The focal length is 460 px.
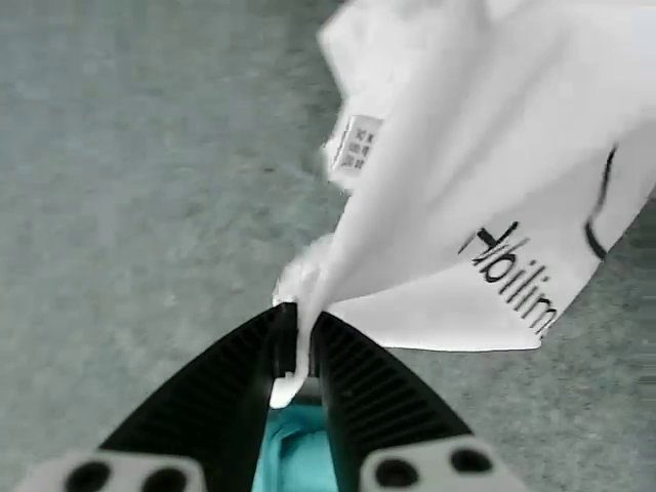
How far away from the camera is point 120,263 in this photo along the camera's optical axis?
0.271 meters

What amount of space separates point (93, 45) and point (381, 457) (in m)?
0.240

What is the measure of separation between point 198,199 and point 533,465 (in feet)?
0.729

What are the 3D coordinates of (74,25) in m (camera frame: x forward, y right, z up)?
(0.233, -0.120, 0.108)

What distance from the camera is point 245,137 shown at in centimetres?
22.9

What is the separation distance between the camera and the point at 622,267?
20.5 cm

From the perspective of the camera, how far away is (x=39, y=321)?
300 mm

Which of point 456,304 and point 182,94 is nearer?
point 456,304

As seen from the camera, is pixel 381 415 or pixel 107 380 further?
pixel 107 380

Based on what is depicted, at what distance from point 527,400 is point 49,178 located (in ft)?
0.928

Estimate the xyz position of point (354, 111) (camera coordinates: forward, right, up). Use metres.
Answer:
(0.206, 0.017, 0.058)

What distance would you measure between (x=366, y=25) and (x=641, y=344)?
0.614 feet

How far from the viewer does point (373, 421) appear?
88mm

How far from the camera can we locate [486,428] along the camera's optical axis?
0.796ft

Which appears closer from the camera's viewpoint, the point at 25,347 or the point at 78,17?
the point at 78,17

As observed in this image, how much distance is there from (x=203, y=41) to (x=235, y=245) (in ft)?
0.330

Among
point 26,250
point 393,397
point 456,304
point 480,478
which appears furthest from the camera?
point 26,250

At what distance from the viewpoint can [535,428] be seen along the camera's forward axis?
0.774ft

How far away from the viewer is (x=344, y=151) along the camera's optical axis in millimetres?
214

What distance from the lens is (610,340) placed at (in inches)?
8.45

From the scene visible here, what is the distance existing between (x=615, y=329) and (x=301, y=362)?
16.4 centimetres

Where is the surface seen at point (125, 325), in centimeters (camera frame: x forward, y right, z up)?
(28.3, -11.5, -5.1)

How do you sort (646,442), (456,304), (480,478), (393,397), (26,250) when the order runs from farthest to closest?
(26,250) > (646,442) > (456,304) > (393,397) > (480,478)
